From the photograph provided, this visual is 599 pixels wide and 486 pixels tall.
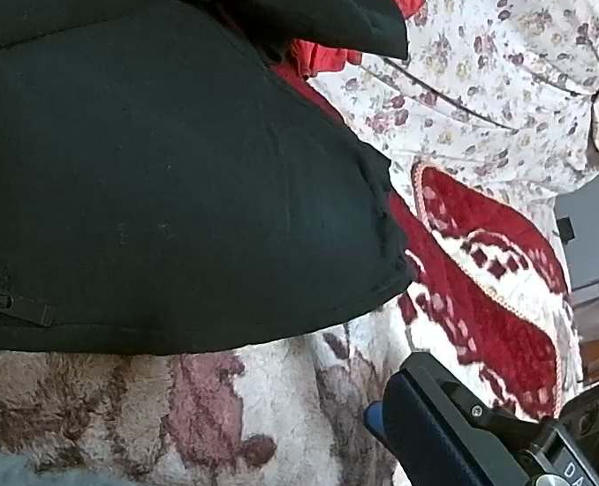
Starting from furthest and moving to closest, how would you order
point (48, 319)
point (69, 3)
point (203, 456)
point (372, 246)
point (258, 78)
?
point (372, 246)
point (258, 78)
point (203, 456)
point (69, 3)
point (48, 319)

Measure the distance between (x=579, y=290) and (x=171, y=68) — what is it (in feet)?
4.634

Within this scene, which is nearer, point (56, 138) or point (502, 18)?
point (56, 138)

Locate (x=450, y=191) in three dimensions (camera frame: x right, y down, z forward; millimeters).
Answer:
(234, -75, 815)

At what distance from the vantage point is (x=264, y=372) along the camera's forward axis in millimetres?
269

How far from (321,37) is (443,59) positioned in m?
0.469

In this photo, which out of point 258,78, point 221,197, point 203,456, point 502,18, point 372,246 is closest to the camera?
point 203,456

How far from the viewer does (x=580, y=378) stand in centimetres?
88.4

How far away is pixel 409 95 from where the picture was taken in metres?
0.726

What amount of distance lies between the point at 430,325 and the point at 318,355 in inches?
8.16

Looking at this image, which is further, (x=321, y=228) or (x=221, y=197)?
(x=321, y=228)

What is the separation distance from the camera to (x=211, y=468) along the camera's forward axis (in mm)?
229

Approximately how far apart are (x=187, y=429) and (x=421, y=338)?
0.941ft

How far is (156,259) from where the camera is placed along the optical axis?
0.211 m

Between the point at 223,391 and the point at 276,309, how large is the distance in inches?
2.13

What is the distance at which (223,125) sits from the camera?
0.917 feet

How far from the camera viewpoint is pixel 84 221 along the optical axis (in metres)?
0.183

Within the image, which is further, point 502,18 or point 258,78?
point 502,18

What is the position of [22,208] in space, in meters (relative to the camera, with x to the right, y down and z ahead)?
(-0.089, -0.011, 0.161)

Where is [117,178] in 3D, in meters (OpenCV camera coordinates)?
(-0.070, -0.025, 0.202)

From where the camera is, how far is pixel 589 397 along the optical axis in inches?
11.72

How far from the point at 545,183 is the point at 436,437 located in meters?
1.077

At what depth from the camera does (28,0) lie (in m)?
0.169
